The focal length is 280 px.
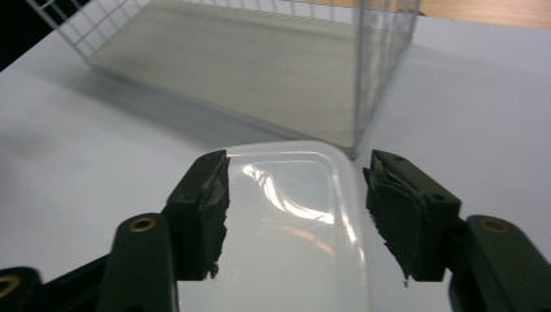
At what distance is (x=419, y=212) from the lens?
0.071m

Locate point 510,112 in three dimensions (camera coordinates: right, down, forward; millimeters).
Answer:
(202, -37, 240)

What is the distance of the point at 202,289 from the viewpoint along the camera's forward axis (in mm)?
218

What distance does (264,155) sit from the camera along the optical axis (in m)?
0.189

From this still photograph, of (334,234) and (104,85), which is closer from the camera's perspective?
(334,234)

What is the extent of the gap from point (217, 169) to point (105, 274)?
4.2cm

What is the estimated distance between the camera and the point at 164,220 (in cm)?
6.9

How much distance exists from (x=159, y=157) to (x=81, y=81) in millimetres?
212

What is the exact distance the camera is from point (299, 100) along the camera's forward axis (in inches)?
10.75

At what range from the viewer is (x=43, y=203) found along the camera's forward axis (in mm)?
295

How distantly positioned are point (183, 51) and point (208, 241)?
1.091ft

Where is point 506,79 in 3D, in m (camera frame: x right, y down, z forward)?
(0.212, -0.069, 0.257)

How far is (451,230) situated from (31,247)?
0.349 meters

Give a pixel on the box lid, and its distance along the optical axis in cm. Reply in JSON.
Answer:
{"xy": [293, 239], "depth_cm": 22.3}

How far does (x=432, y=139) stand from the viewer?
0.793ft

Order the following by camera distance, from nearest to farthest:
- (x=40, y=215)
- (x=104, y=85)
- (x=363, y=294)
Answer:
(x=363, y=294) → (x=40, y=215) → (x=104, y=85)

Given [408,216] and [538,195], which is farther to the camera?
[538,195]

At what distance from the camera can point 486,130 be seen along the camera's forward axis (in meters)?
0.236
